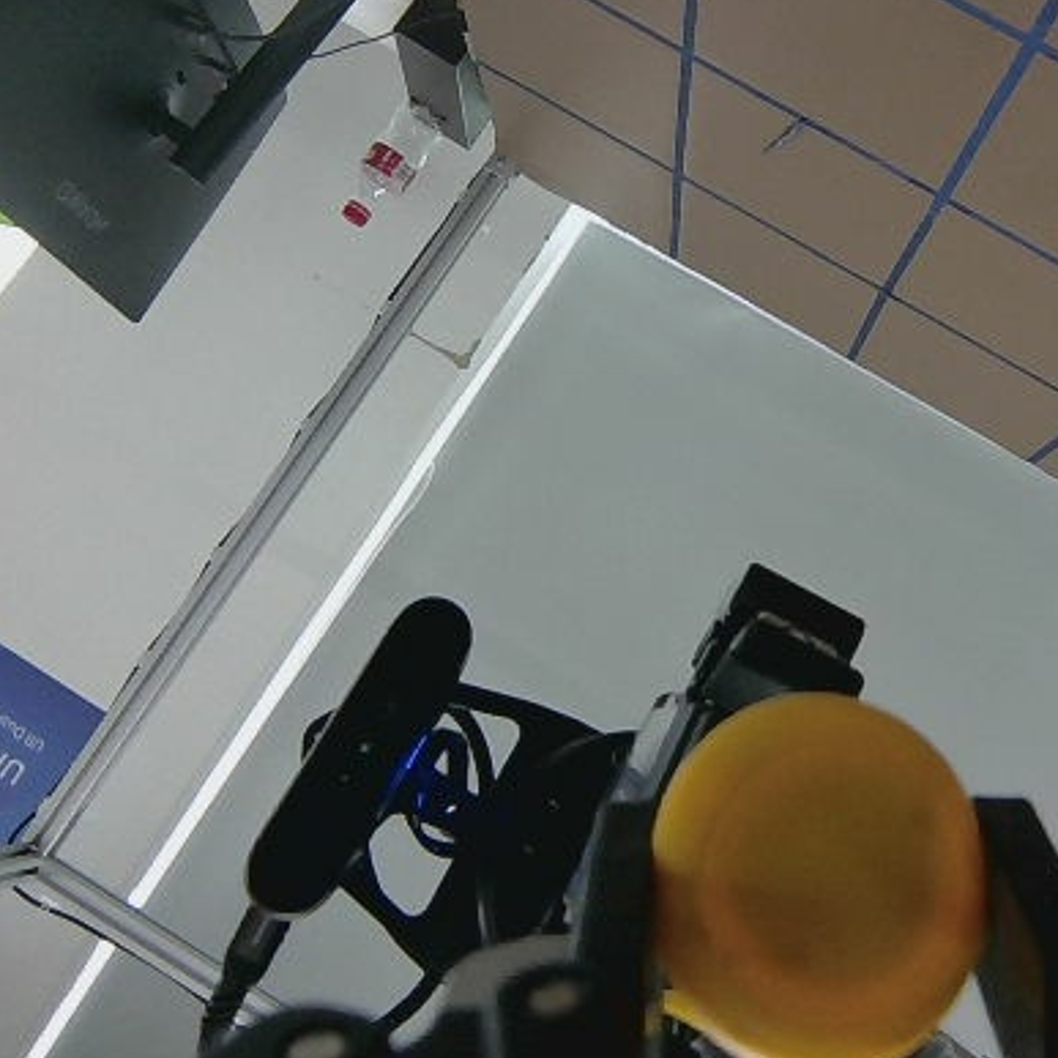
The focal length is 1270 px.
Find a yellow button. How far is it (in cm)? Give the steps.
Pixel: (816, 829)
Edges: (657, 884), (982, 884)
Size in pixels = 982 - 657 = 325 px
Real size ≈ 3.6 cm
Depth = focal length · real size / size in pixels = 1270 · 3.6 / 325 = 14.1 cm
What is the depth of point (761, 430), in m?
2.534
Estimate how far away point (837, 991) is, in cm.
13.3
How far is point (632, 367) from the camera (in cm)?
258.1
